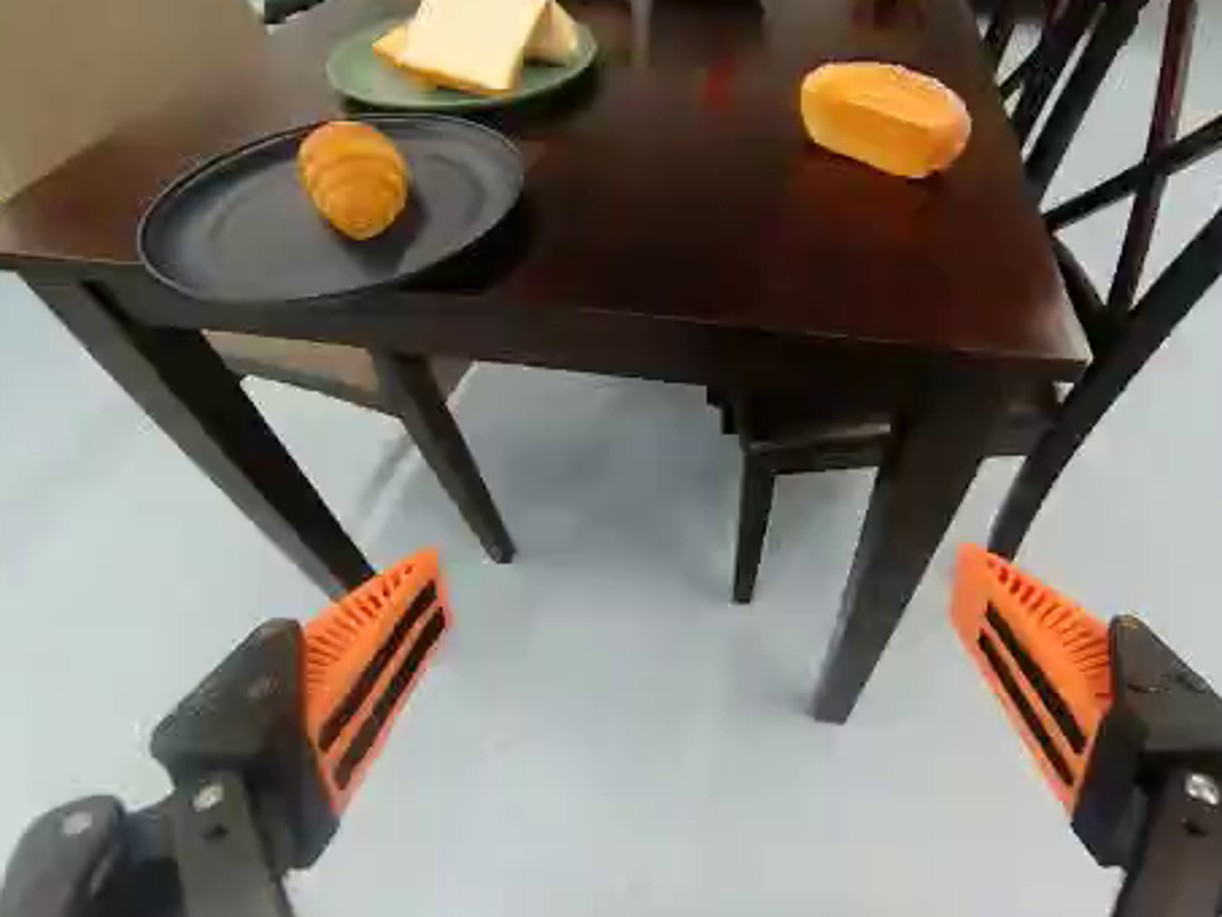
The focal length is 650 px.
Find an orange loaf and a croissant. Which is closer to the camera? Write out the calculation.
Orange loaf: at (888, 120), depth ≈ 47.2 cm
Croissant: at (354, 176), depth ≈ 42.4 cm
Comparison: 42.4 < 47.2
Answer: croissant
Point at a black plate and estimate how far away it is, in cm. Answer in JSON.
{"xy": [462, 211], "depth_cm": 45.4}
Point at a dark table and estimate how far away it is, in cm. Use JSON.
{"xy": [675, 211], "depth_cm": 46.5}
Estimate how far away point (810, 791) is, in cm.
84.7
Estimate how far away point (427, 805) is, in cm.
84.3
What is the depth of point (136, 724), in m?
0.914
